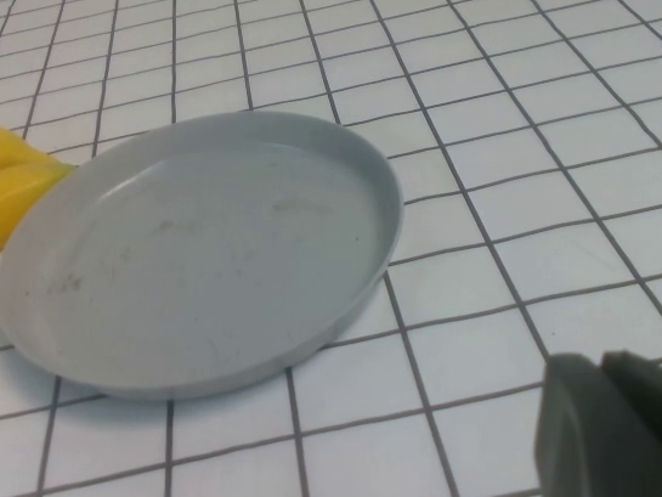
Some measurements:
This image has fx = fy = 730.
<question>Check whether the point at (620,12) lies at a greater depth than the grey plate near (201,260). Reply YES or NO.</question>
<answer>YES.</answer>
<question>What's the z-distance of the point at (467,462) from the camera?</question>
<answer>Around 25.3 centimeters.</answer>
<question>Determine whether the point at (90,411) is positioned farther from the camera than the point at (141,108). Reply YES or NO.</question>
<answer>NO.</answer>
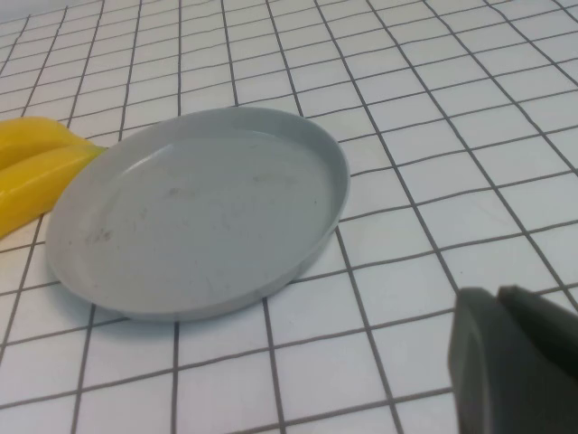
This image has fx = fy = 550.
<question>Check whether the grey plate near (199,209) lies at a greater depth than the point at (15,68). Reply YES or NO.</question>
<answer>NO.</answer>
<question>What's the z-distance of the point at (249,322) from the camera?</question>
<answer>Around 28.9 centimeters.</answer>
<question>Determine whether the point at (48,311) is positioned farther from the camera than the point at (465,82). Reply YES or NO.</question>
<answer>NO.</answer>
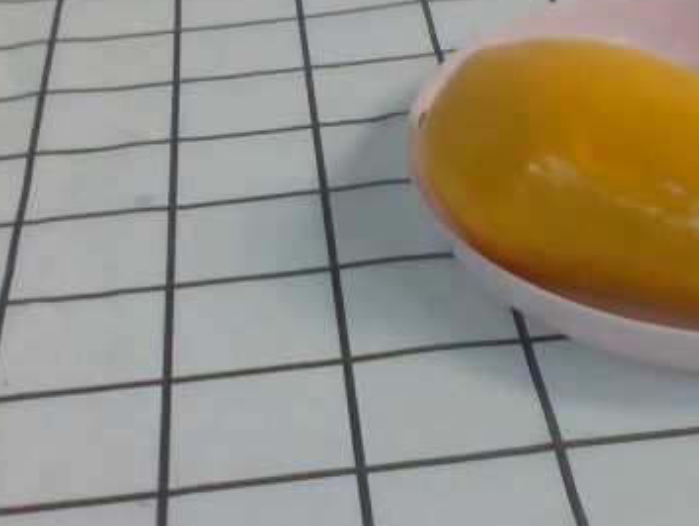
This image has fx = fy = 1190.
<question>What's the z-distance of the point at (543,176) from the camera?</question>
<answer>Around 29.8 centimeters.</answer>
